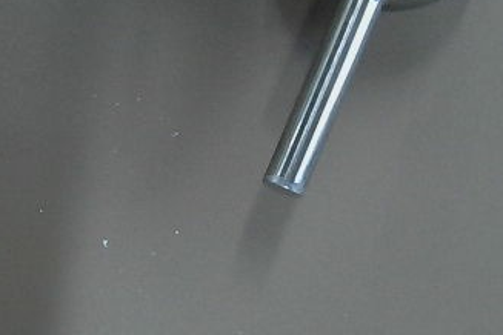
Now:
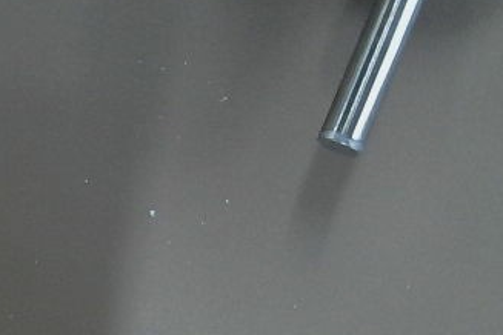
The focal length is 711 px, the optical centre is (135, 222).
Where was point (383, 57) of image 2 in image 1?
[324, 107]
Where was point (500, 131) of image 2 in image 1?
[432, 171]
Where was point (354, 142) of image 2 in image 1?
[296, 185]
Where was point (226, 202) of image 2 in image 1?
[176, 233]
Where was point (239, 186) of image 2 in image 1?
[188, 218]
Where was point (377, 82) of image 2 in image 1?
[317, 130]
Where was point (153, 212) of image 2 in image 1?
[105, 242]
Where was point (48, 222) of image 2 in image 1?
[3, 250]
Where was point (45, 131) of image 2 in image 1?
[1, 162]
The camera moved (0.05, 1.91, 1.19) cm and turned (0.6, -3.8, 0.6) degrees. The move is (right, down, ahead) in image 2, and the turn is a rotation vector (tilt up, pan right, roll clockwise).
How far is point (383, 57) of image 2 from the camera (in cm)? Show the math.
In image 1: (324, 107)
Lens distortion: small
Without the rotation = (324, 107) rotated by (-0.6, 3.8, -0.6) degrees = (374, 110)
Disparity in y = 110 - 57 = 53 px
Pixels from centre = 110 - 222 = -112 px
Depth = (focal length * move down - pixels from centre * move ahead) / disparity = (711 * 1.91 - (-112) * 1.19) / 53 = (1358.01 - (-133.28)) / 53 = 1491.29 / 53 = 28.1 cm
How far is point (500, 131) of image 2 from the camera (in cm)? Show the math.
In image 1: (432, 171)
Lens distortion: small
Without the rotation = (432, 171) rotated by (-0.6, 3.8, -0.6) degrees = (488, 174)
Disparity in y = 174 - 131 = 43 px
Pixels from centre = 174 - 222 = -48 px
Depth = (focal length * move down - pixels from centre * move ahead) / disparity = (711 * 1.91 - (-48) * 1.19) / 43 = (1358.01 - (-57.12)) / 43 = 1415.13 / 43 = 32.9 cm
